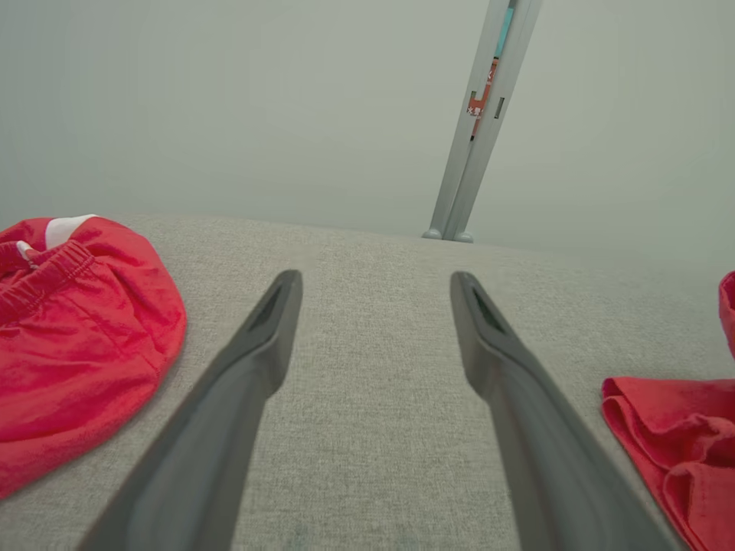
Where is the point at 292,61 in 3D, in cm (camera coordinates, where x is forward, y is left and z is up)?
(57.1, 11.8, 33.6)

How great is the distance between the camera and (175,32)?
53.9cm

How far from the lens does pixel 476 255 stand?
1.344ft

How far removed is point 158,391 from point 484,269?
30.1cm

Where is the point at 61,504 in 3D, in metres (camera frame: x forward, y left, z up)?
(0.159, 0.135, -0.101)

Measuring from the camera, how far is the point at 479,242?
0.773 metres

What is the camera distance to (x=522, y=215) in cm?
74.4

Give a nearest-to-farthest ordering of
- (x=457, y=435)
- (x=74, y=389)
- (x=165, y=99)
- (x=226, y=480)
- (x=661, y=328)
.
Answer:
(x=226, y=480) < (x=74, y=389) < (x=457, y=435) < (x=661, y=328) < (x=165, y=99)

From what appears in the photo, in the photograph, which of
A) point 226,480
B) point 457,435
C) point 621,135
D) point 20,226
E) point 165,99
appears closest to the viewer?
point 226,480

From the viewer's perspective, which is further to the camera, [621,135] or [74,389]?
[621,135]

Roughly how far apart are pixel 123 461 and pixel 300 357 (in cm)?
10.6

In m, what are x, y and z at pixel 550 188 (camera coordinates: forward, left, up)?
(0.714, -0.351, 0.168)

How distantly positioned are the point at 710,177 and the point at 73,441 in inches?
40.14

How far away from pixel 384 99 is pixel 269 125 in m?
0.199

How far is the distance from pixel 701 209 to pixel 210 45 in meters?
0.981

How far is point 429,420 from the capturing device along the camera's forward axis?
0.221 m

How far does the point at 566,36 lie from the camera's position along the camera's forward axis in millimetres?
571

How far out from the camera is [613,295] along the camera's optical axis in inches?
15.00

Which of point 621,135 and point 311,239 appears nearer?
point 311,239

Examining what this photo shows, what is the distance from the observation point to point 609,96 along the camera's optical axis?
0.624 metres

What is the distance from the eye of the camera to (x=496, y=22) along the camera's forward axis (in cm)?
55.7

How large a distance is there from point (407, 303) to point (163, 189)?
57.5cm

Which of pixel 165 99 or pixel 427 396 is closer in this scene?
pixel 427 396
